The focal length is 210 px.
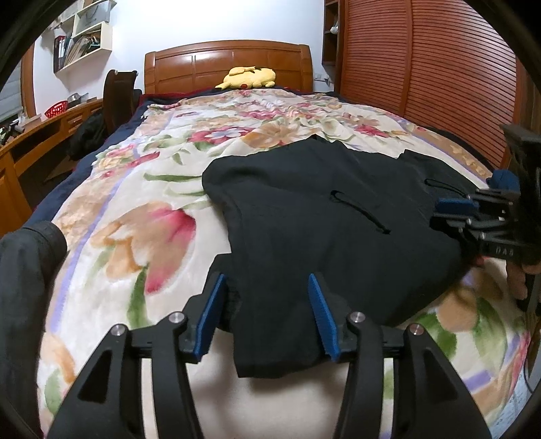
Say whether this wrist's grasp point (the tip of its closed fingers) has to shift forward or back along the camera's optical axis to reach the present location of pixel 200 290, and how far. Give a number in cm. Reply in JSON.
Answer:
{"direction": "forward", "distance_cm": 4.2}

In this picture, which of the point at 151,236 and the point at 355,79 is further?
the point at 355,79

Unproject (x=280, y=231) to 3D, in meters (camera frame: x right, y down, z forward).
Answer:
(0.009, 0.005, 0.148)

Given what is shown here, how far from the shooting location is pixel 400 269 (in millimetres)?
127

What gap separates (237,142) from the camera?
43.0 centimetres

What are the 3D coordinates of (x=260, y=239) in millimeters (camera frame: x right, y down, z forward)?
(-6, 10, 140)

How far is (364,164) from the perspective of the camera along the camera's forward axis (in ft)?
1.039

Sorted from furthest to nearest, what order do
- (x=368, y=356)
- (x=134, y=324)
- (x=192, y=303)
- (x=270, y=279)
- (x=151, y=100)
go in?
1. (x=151, y=100)
2. (x=134, y=324)
3. (x=270, y=279)
4. (x=192, y=303)
5. (x=368, y=356)

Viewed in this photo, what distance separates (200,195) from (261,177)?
100 millimetres

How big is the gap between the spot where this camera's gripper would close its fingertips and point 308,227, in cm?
5.2

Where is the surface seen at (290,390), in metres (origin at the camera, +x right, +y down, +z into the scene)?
(0.015, 0.112, 0.107)

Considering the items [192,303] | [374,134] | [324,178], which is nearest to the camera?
[192,303]

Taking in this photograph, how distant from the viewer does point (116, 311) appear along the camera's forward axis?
14.3cm

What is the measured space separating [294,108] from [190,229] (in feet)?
2.710

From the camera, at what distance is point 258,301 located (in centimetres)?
10.7

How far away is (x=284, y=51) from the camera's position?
1.380m

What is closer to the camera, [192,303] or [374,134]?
[192,303]

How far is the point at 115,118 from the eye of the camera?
816 mm

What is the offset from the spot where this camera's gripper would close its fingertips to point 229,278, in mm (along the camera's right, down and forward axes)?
(-23, -3, -11)

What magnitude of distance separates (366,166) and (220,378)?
34.8cm

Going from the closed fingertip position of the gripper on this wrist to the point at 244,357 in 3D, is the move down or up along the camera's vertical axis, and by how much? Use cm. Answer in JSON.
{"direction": "down", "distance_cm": 2.9}

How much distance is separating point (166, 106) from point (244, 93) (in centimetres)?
53.7

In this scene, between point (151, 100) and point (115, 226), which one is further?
point (151, 100)

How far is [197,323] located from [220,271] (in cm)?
5.6

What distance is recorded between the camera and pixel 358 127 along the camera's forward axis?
65.6 cm

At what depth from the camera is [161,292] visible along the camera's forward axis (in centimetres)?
16.8

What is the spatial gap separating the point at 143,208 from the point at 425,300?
1.119 feet
